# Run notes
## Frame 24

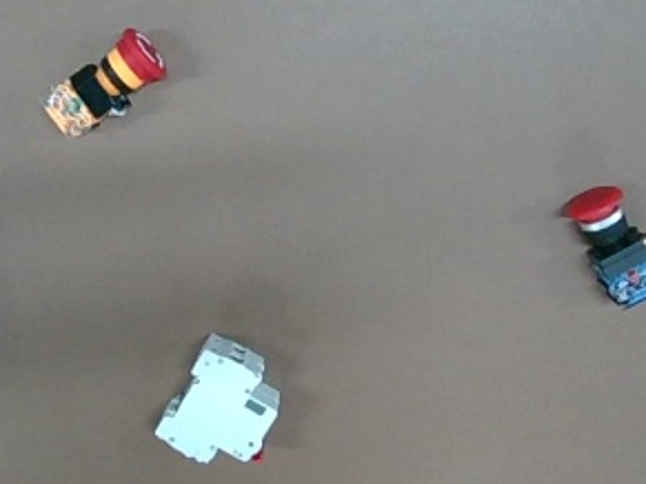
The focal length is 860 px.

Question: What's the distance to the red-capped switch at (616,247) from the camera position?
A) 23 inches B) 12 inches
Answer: A

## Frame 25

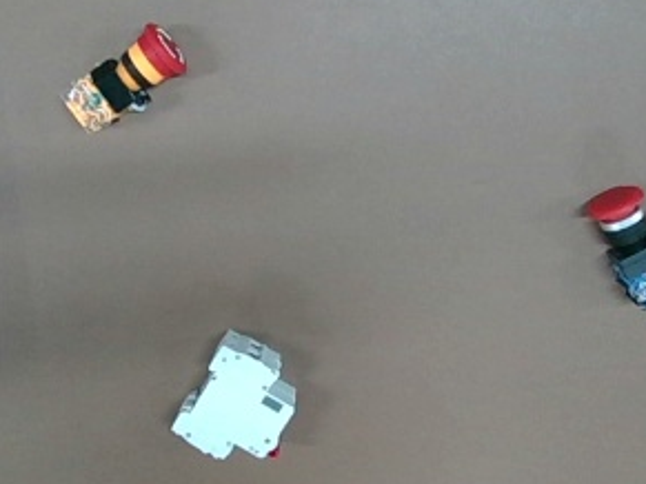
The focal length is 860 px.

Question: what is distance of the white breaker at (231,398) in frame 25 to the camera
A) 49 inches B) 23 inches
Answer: B

